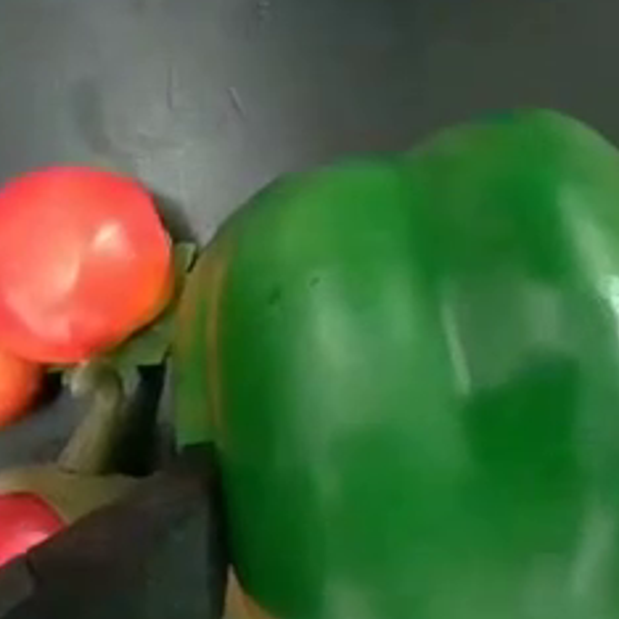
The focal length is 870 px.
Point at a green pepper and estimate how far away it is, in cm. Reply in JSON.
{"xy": [469, 429], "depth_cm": 9.3}
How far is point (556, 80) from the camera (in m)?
0.162
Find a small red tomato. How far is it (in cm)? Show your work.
Pixel: (67, 260)
Opposite edges: (23, 175), (109, 348)
Size in pixels = sqrt((109 - 23)^2 + (348 - 175)^2) = 193 px
Physical size: about 2.9 cm
Depth = focal length * physical size / size in pixels = 870 * 2.9 / 193 = 13.1 cm
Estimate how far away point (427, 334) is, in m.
0.095
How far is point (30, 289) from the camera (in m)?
0.127
